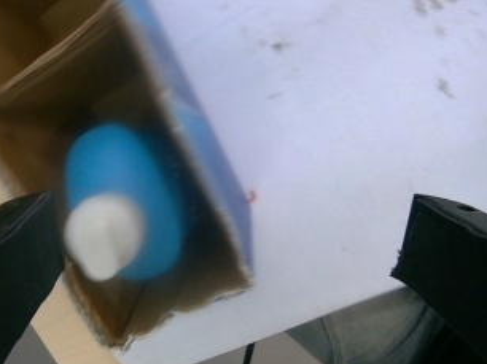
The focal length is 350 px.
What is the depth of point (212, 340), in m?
0.37
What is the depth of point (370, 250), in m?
0.33
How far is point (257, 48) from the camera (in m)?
0.30
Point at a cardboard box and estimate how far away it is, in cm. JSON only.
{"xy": [53, 67], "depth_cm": 17.5}
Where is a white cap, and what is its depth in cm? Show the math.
Pixel: (105, 221)
Edge pixels: (80, 203), (130, 261)
Apparent size = sqrt((130 - 80)**2 + (261 - 203)**2) = 77 px
Real size ~ 3.3 cm
Depth = focal length * real size / apparent size = 350 * 3.3 / 77 = 15.0 cm
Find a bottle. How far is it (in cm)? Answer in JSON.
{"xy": [129, 224], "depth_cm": 15.2}
